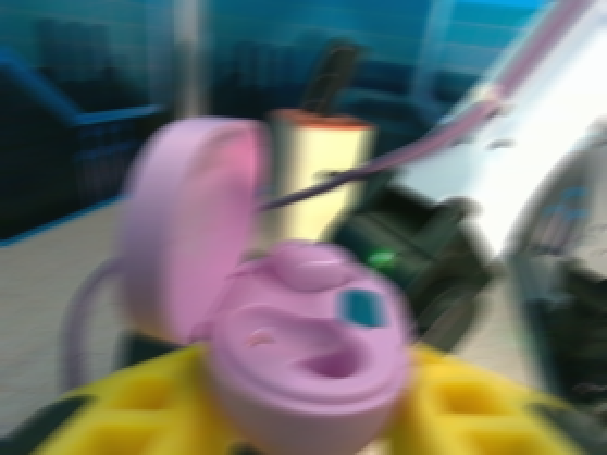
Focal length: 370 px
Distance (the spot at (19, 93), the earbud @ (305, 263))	63.2 cm
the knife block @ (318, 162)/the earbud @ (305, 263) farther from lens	The knife block
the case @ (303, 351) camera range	6.9 cm
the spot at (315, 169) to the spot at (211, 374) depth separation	49.7 cm
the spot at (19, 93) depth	52.3 cm
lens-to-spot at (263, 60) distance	76.9 cm
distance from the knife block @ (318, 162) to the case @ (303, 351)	50.1 cm
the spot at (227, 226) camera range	9.1 cm
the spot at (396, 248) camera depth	17.6 cm
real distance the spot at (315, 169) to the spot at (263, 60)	35.1 cm
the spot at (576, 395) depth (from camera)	38.5 cm
